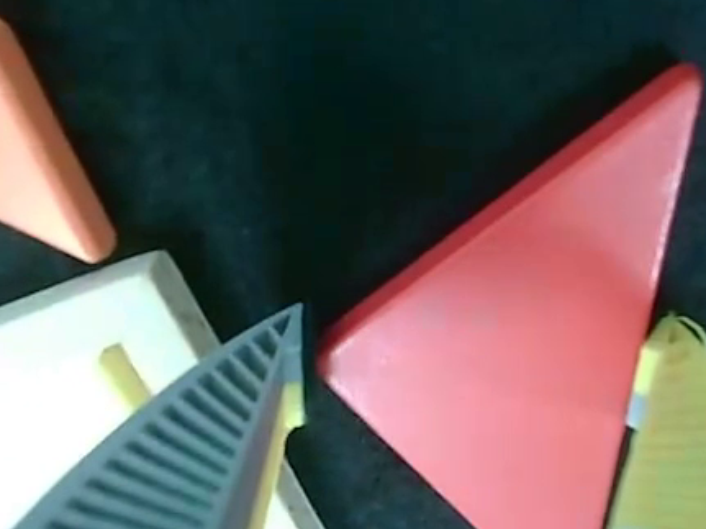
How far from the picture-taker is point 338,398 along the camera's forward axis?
126mm

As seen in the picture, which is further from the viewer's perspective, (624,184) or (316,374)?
(316,374)

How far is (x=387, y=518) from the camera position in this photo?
138mm

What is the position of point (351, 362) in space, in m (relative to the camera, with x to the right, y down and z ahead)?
(0.000, 0.015, 0.117)

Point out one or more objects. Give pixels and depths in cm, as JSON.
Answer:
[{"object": "red triangle", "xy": [533, 272], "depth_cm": 10.8}]

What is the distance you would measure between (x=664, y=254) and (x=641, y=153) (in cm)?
1.9

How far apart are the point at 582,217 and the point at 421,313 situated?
0.027m

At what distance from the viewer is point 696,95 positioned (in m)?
0.097

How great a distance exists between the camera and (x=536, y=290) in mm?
109

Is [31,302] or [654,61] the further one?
[31,302]

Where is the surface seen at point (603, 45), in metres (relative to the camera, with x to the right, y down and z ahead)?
(0.033, -0.029, 0.097)

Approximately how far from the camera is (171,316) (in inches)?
4.48

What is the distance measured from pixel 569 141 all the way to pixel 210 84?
0.051 meters

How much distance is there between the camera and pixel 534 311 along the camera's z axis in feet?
0.364

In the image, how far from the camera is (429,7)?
0.097 metres

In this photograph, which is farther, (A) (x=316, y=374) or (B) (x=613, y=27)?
(A) (x=316, y=374)

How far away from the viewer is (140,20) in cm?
10.0
